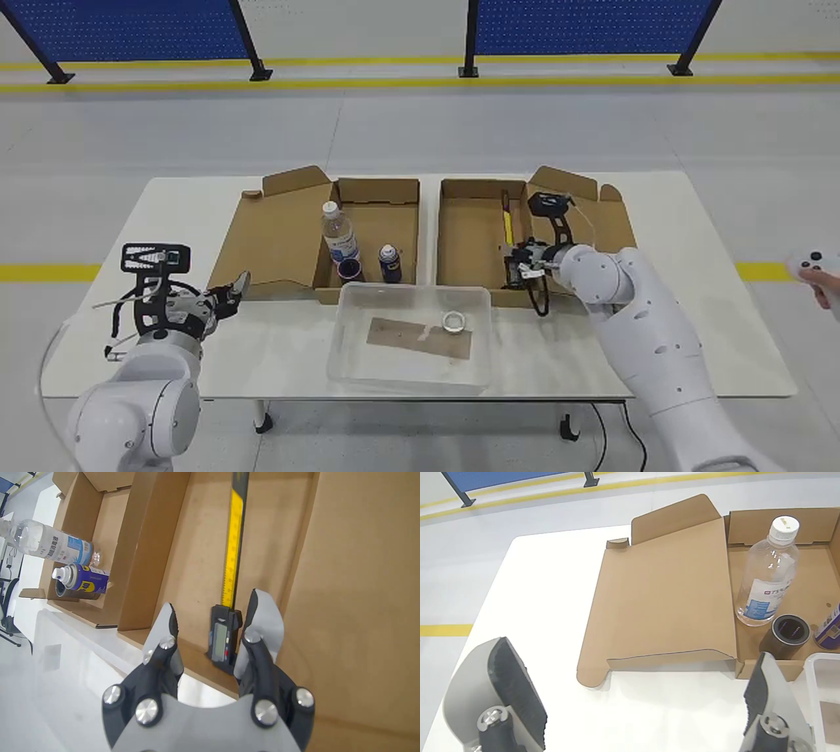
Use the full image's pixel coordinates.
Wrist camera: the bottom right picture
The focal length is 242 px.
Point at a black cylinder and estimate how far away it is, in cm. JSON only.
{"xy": [789, 633], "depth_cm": 34.3}
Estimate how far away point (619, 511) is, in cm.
198.7
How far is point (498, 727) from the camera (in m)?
0.078
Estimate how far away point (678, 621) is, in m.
0.400
